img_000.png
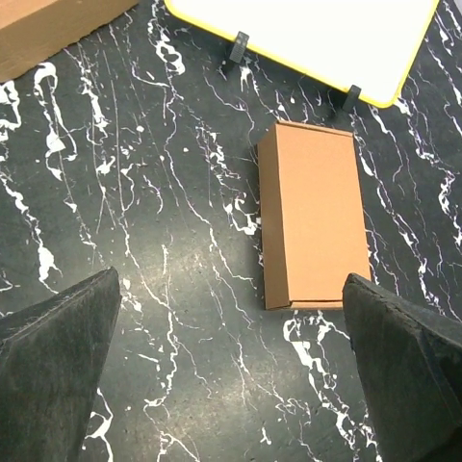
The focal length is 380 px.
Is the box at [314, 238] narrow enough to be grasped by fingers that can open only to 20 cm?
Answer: Yes.
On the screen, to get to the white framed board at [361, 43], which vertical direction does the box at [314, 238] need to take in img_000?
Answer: Up.
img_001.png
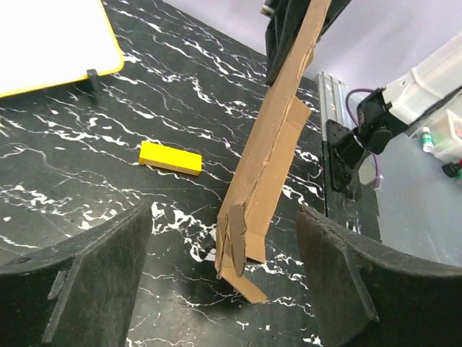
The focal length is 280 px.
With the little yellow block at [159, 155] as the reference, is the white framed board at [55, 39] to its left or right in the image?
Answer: Left.
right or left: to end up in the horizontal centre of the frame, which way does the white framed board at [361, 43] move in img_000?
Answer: Left.
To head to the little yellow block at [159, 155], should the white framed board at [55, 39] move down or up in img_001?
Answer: Down.
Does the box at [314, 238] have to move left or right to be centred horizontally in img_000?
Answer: Left.
